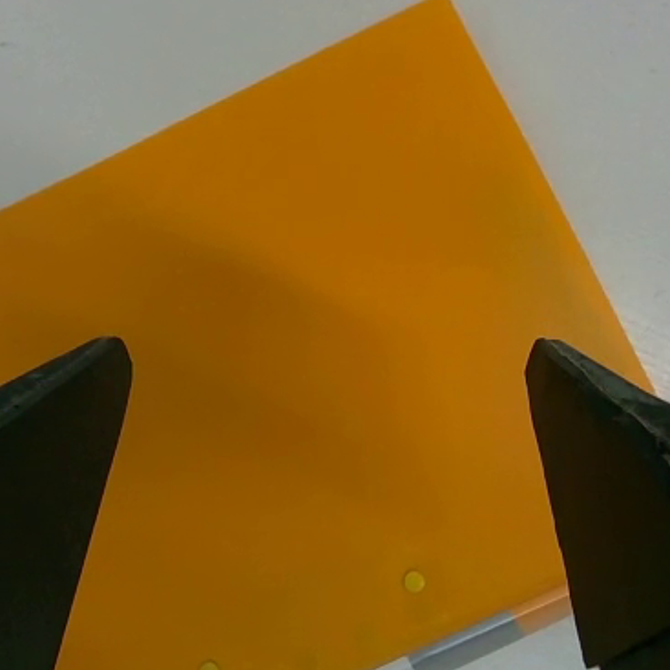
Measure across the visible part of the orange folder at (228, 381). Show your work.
True size ≈ 22.7 cm
Edges: (118, 156), (370, 668)
Size in pixels = √((370 - 118)² + (668 - 156)²) = 571 px
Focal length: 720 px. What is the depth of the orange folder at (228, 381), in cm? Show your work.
Distance = focal length · true size / size in pixels = 720 · 22.7 / 571 = 28.6 cm
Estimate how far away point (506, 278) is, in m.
0.278
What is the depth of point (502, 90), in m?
0.300
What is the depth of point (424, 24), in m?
0.297
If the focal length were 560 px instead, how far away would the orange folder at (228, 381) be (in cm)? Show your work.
Distance = focal length · true size / size in pixels = 560 · 22.7 / 571 = 22.3 cm
